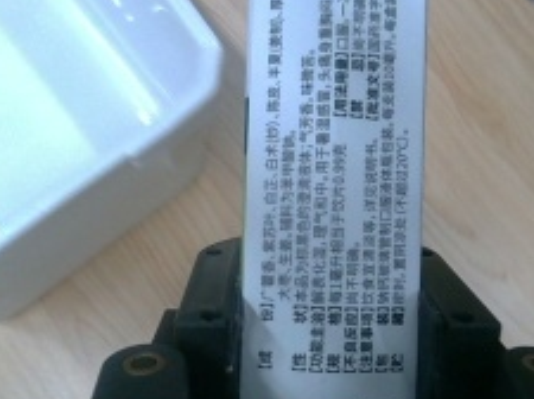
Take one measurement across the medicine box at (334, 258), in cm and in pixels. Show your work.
Physical span ≈ 3.0 cm
Opposite edges: (240, 256), (421, 261)
Span in the image = sqrt((421 - 240)^2 + (261 - 256)^2) = 181 px
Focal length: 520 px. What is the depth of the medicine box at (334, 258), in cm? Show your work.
Depth = focal length * physical span / span in the image = 520 * 3.0 / 181 = 8.6 cm
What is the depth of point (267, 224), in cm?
8.5
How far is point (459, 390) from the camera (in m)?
0.078
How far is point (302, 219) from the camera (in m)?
0.085
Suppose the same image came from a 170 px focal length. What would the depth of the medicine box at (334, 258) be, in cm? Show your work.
Depth = focal length * physical span / span in the image = 170 * 3.0 / 181 = 2.8 cm
